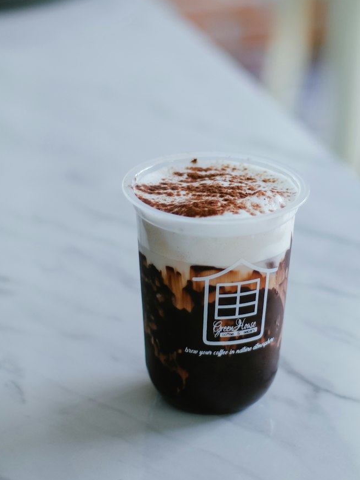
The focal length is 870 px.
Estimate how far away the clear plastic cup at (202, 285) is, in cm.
54.6
